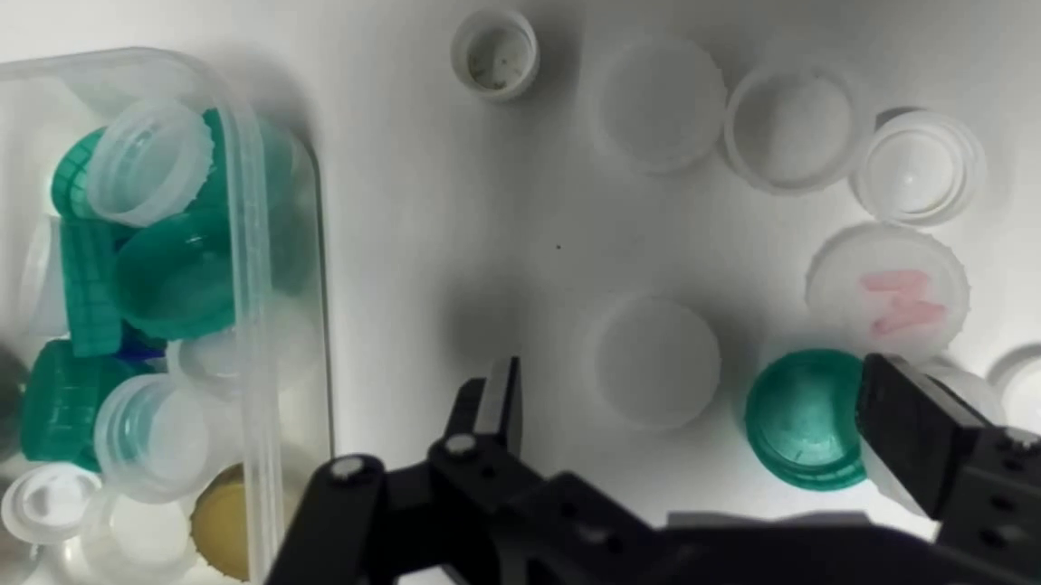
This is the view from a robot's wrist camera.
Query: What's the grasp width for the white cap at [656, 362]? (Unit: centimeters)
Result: Around 4.0 cm.
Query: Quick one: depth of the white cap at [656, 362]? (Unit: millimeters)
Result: Around 185 mm.
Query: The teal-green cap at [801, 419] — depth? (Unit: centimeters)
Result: Around 17.8 cm.
